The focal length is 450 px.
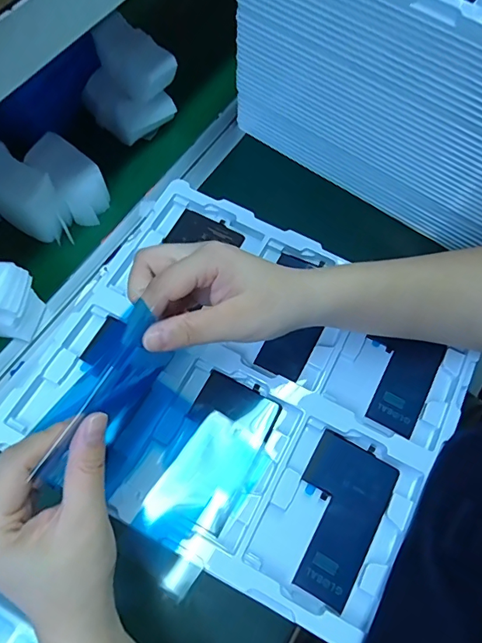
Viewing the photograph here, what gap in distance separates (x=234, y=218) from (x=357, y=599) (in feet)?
1.082

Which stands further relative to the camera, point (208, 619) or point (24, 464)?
point (208, 619)

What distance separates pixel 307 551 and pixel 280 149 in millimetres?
412

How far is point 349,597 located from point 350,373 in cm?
16.6

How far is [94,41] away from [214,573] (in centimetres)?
49.8

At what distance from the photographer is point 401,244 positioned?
1.638ft

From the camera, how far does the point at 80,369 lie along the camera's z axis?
14.70 inches

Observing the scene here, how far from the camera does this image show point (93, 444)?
0.240 m

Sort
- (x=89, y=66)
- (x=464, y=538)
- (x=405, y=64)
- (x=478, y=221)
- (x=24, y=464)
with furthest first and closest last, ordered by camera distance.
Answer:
(x=89, y=66) → (x=478, y=221) → (x=405, y=64) → (x=464, y=538) → (x=24, y=464)

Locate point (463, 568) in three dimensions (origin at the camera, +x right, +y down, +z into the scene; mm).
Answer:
(123, 137, 240)

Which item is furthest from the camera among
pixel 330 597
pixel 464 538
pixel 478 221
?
pixel 478 221

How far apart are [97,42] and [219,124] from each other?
0.472 feet

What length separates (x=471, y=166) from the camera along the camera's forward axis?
1.286 ft

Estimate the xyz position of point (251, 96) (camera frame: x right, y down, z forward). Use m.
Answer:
(0.012, -0.237, 0.485)

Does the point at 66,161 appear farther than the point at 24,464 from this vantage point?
Yes

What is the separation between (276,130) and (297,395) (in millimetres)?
304

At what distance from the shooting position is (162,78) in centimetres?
47.2

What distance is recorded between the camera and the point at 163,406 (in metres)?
0.357

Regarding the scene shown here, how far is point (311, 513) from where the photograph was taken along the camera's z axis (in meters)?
0.329

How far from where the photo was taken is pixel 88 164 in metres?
0.462

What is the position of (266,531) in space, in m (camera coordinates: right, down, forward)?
(0.019, 0.155, 0.324)

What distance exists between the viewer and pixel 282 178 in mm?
540

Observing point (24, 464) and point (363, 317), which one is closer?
point (24, 464)
